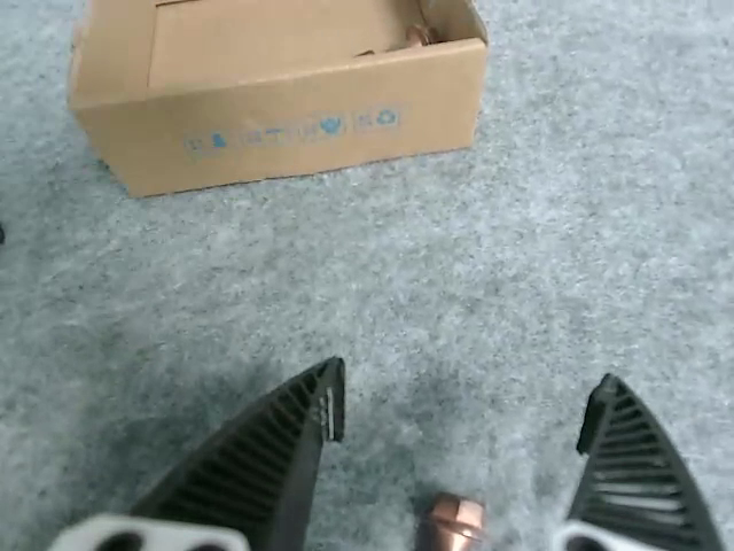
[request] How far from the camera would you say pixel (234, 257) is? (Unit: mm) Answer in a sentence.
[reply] Pixel (234, 257) sits 205 mm from the camera.
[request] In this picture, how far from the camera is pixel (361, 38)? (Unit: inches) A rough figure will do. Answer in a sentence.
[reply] The estimated depth of pixel (361, 38) from the camera is 11 in.
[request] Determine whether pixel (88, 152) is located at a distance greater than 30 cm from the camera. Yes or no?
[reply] no
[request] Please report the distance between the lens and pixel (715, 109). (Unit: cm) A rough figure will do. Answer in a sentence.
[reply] From the viewpoint of this photo, pixel (715, 109) is 24 cm away.
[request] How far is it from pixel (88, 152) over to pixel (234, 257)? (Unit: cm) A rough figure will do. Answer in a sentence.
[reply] The vector from pixel (88, 152) to pixel (234, 257) has a length of 10 cm.
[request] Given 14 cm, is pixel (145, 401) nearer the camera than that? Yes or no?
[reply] no
